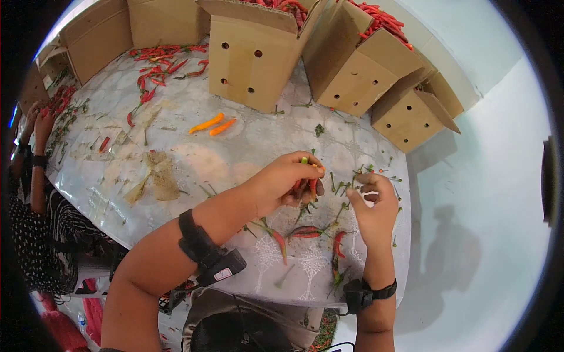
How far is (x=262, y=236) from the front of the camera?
0.892 ft

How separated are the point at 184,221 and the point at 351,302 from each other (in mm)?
281

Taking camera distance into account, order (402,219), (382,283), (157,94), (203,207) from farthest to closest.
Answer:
(402,219) → (157,94) → (382,283) → (203,207)

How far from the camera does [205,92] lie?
33.7 cm

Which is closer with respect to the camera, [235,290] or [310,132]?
[235,290]

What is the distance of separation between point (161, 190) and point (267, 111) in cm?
25.4

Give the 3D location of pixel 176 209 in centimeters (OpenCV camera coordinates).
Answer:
(-16.4, 4.3, 24.3)

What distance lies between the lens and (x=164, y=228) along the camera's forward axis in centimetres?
18.2

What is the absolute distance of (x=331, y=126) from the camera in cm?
40.7

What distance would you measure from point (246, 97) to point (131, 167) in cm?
26.0

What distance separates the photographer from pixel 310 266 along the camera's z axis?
0.275m

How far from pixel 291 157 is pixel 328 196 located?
128mm

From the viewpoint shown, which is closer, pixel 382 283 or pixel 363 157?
pixel 382 283

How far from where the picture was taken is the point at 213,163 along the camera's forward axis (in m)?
0.288

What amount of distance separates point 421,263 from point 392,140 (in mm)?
564

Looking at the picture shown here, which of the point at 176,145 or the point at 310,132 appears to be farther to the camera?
the point at 310,132

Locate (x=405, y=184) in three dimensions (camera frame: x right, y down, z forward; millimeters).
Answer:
(348, 8, 424)

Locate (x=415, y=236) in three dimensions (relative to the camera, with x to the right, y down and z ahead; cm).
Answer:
(63.4, 26.0, 65.8)

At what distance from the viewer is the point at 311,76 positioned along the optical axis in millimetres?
435

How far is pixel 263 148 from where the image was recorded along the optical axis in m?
0.327

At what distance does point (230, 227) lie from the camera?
0.679 ft

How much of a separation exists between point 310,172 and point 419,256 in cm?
75.6

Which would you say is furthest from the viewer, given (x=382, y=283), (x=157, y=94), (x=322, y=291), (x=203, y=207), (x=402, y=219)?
(x=402, y=219)
